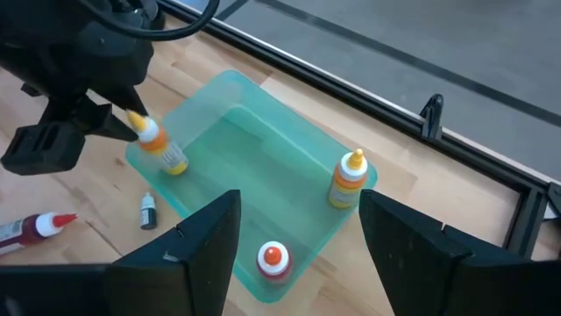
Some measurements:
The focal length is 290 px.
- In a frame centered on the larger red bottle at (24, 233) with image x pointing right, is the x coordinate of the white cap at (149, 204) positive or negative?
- Positive.
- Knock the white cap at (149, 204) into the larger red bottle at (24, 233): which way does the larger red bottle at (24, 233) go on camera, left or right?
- Left.
